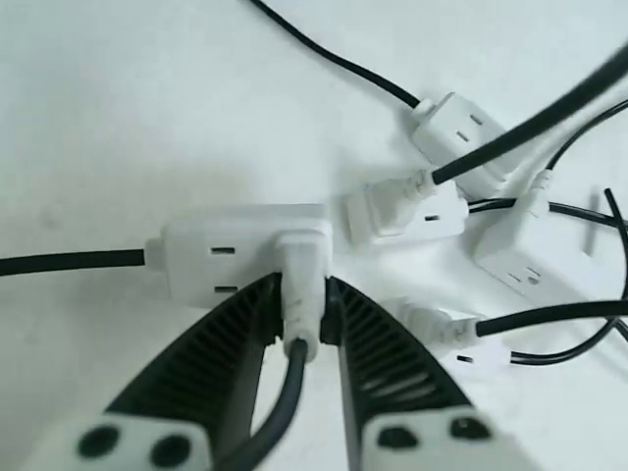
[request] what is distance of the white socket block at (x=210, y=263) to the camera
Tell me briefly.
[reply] I'd estimate 14.3 centimeters.
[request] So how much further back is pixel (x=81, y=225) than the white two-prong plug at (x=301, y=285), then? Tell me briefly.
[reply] Roughly 6.2 centimeters farther from the camera.
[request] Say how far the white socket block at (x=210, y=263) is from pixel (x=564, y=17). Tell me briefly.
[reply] The distance is about 26.7 centimeters.
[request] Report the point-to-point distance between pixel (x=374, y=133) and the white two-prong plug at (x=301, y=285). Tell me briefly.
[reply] About 12.4 centimeters.
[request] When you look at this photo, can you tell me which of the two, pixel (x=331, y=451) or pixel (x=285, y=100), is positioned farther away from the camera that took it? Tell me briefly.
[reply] Pixel (x=285, y=100) sits farther back.
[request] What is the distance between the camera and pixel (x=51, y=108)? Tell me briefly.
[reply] Close to 19.7 centimeters.
